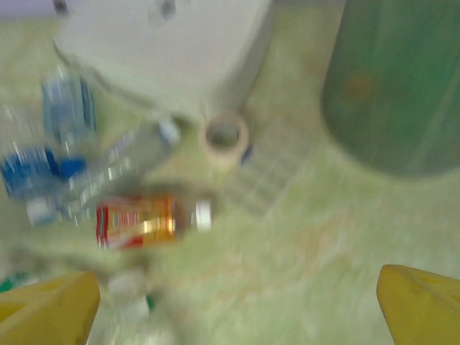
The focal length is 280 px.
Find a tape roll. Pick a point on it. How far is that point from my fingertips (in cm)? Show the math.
Where the fingertips would meet: at (237, 282), depth ≈ 9.3 cm
Tape roll: at (224, 136), depth ≈ 36.4 cm
Ahead = object depth − fingertip depth = 36.4 − 9.3 = 27.1 cm
Right of the fingertips ≈ -1.1 cm
Down from the fingertips ≈ -8.3 cm
Distance = √(ahead² + right² + down²) = √(27.1² + (-1.1)² + (-8.3)²) = 28.4 cm
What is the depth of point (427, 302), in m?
0.07
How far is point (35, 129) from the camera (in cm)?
37.2
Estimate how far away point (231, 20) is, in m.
0.35
